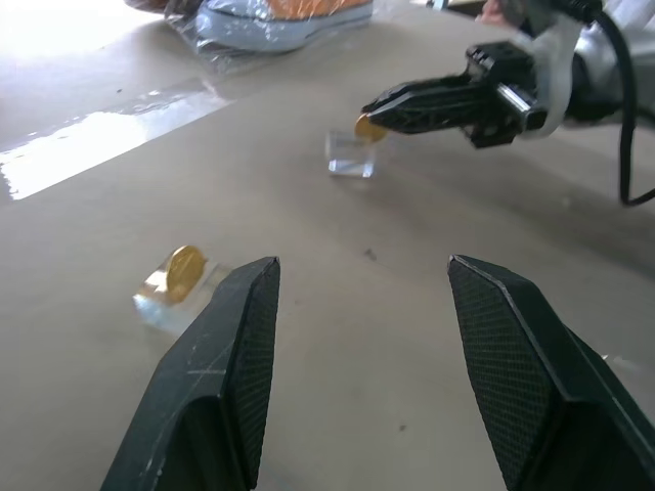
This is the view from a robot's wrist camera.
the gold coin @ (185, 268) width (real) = 14 mm
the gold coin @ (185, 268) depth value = 173 mm
